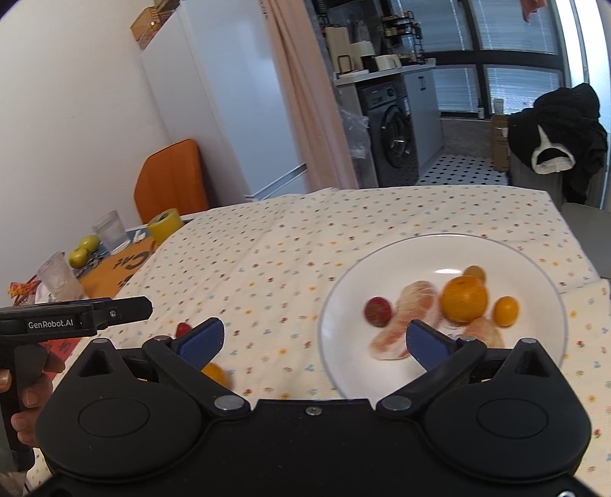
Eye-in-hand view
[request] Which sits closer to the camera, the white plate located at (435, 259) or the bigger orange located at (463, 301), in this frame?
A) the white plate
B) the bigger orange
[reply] B)
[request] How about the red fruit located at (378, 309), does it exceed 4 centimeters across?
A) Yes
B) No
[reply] B)
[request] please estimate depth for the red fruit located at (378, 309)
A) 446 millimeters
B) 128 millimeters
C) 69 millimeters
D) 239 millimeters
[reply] D)
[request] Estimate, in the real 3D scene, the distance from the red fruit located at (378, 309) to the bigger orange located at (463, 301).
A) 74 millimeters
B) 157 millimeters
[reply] A)
